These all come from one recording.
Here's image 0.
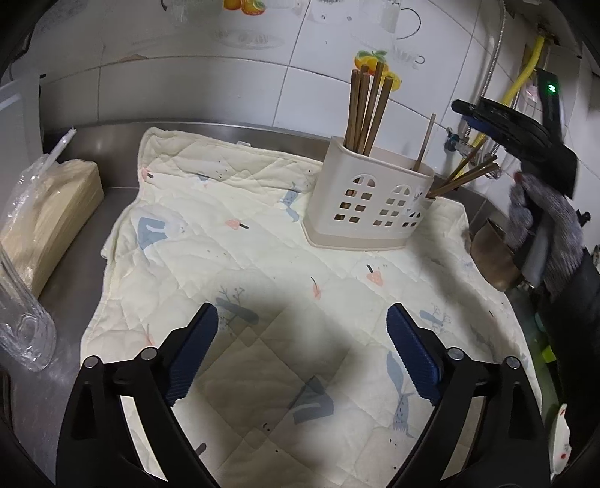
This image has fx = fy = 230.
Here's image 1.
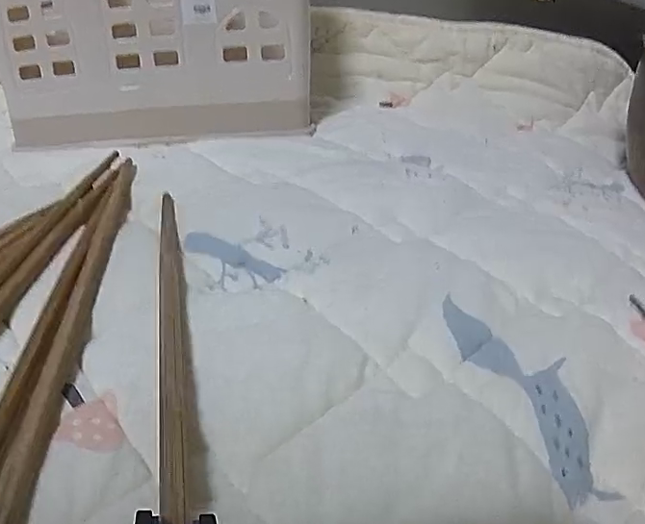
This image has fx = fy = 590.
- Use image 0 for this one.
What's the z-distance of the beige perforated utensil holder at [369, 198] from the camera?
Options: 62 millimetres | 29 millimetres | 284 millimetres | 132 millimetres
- 284 millimetres
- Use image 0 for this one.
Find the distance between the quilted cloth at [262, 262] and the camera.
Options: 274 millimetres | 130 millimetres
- 274 millimetres
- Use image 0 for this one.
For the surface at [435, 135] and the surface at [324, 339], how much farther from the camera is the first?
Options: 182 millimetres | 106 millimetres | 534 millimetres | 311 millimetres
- 182 millimetres
